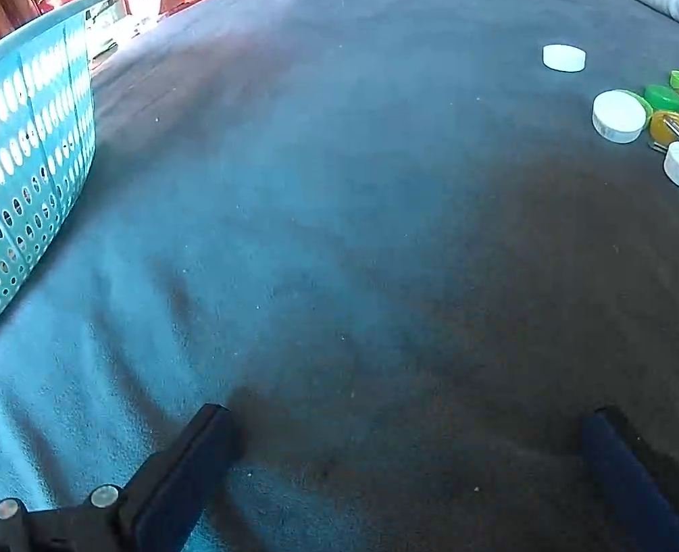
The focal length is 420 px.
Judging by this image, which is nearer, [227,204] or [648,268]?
[648,268]

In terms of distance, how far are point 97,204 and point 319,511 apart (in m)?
0.21

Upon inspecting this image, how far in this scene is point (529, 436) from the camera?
0.329 feet

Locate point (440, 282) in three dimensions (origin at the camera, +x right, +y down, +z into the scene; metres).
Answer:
(0.035, 0.002, 0.141)

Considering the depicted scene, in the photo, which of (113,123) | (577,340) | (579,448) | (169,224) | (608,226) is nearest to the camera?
(579,448)

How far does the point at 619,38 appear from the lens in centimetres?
29.5

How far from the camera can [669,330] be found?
4.38 inches

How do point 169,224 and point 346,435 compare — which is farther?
point 169,224

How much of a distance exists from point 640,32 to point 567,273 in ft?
1.32

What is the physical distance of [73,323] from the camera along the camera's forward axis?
0.16 metres

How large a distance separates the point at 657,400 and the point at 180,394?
0.509ft

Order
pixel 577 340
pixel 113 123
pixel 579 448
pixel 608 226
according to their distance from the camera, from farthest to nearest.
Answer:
pixel 113 123
pixel 608 226
pixel 577 340
pixel 579 448

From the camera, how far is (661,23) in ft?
1.08

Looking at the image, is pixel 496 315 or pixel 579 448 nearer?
pixel 579 448

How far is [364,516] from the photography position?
9.5 cm

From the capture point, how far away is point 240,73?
30.7cm

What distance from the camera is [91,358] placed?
14.3 centimetres

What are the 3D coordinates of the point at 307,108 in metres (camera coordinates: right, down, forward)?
(-0.023, -0.104, 0.243)

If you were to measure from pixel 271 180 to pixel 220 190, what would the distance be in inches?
1.06

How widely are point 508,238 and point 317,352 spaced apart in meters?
0.08

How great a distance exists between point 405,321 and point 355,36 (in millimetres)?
300

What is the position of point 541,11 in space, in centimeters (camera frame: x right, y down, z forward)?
(20.9, -29.8, 34.9)

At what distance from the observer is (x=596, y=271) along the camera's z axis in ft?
0.44
